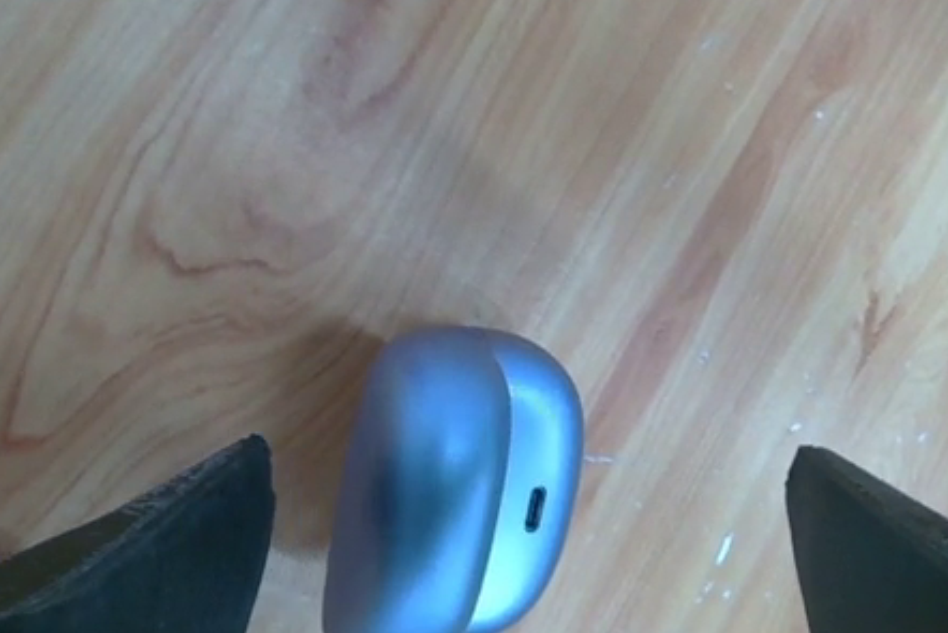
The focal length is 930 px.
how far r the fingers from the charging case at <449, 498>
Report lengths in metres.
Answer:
0.016 m.
